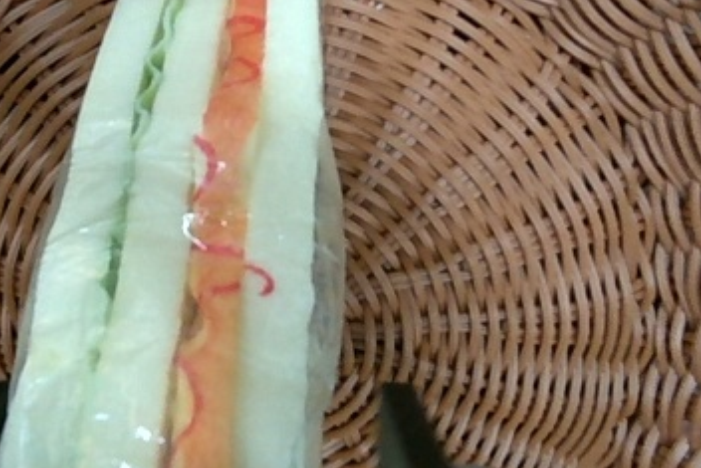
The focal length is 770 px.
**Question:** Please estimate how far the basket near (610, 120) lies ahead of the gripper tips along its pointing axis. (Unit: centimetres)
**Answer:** about 4.9 centimetres

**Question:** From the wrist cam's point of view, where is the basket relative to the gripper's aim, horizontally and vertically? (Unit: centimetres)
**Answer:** right by 10.5 centimetres and up by 5.6 centimetres

